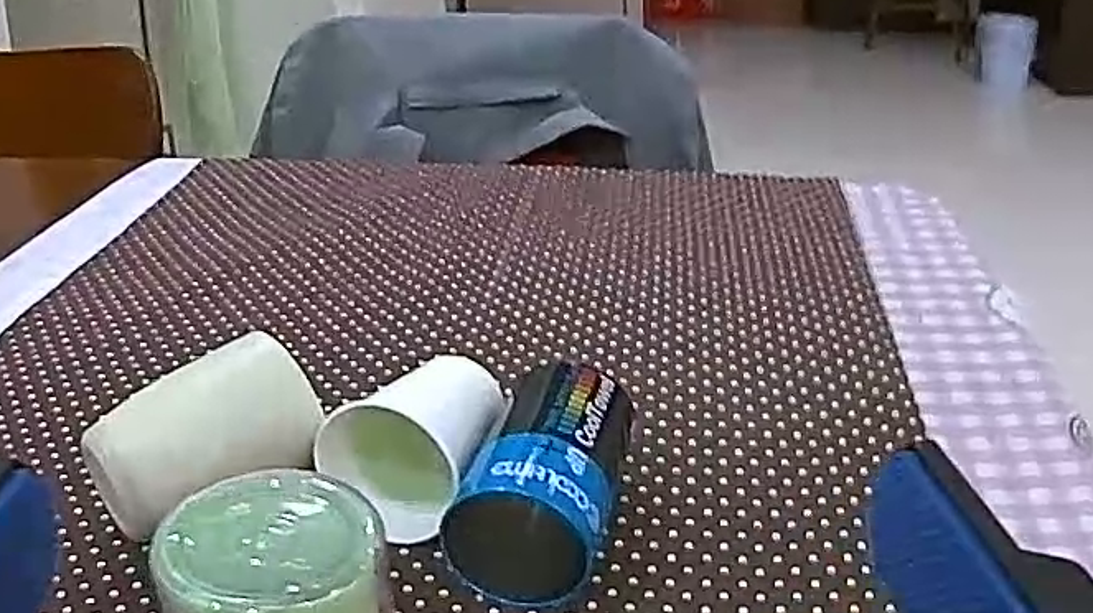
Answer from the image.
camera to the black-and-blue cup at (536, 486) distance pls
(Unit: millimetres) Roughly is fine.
Looks like 399 mm.

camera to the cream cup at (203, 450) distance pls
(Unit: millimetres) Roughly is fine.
Looks like 452 mm.

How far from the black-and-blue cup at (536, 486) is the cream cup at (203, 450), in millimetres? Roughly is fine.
Estimated: 159 mm.

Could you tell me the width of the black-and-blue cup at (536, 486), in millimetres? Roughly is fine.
65 mm or so.

